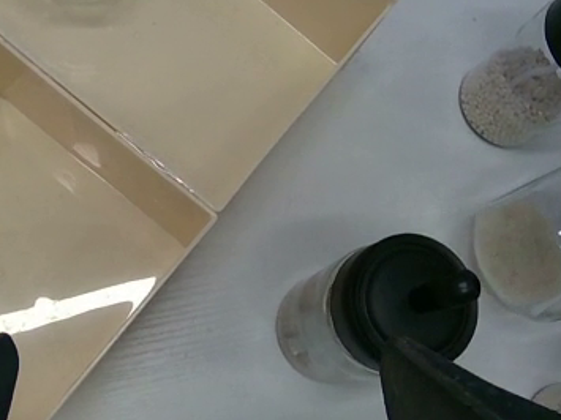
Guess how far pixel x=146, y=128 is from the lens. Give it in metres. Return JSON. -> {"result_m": 0.370}
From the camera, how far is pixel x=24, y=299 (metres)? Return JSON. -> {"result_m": 0.320}
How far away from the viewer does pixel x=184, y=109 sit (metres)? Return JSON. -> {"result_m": 0.381}
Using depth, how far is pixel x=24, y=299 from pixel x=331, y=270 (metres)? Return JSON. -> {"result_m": 0.165}
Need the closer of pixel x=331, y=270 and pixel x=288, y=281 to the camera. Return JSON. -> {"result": "pixel x=331, y=270"}
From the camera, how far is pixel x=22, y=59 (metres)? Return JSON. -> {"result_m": 0.290}
